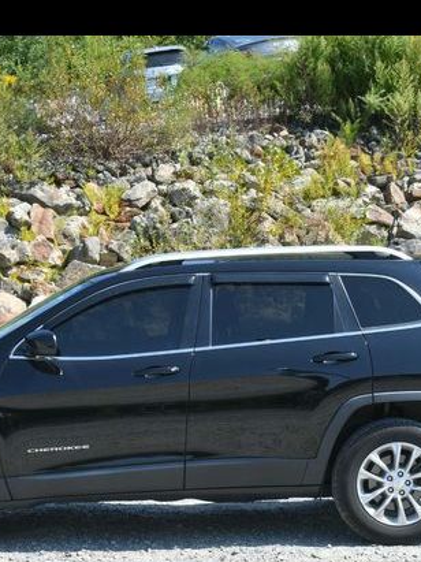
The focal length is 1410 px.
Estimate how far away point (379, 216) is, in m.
16.453
